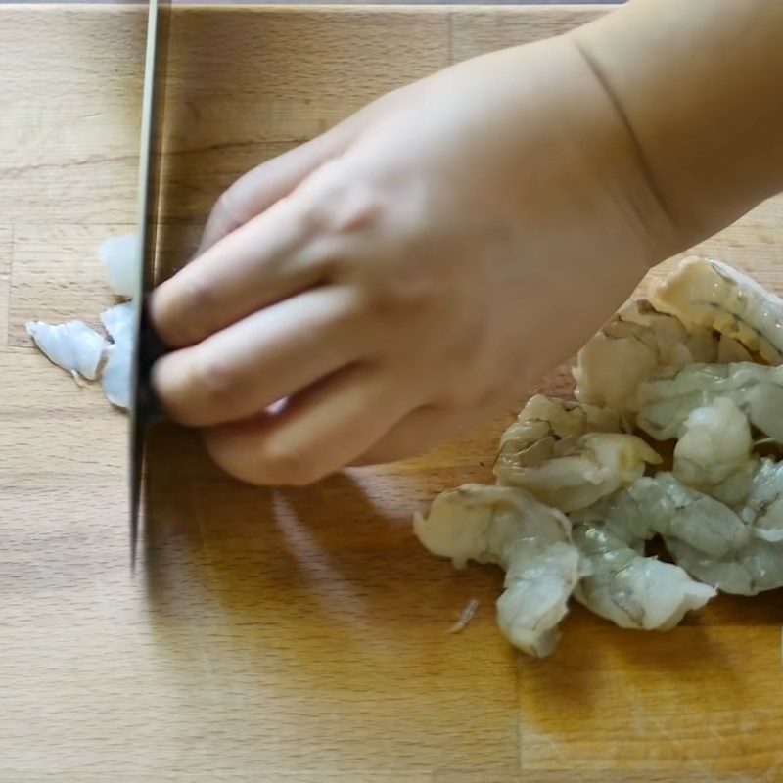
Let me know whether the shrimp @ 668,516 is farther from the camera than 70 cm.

no

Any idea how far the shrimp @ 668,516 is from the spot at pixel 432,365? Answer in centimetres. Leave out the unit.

7.5

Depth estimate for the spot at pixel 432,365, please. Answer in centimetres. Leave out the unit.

40.8

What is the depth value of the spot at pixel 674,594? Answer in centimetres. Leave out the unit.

41.4

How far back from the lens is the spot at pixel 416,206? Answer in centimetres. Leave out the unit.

39.8

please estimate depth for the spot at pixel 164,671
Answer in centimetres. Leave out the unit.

41.5

